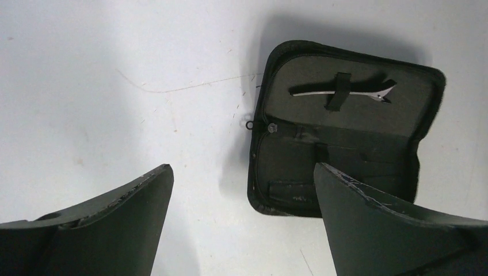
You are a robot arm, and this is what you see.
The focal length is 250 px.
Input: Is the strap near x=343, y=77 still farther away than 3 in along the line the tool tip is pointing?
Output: Yep
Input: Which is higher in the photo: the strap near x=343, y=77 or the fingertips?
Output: The strap near x=343, y=77
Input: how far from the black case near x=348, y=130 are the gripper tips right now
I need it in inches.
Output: Approximately 7.5 in
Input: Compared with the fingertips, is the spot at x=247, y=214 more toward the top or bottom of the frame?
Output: Bottom
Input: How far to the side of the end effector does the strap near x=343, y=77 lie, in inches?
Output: Right by 4.1 in
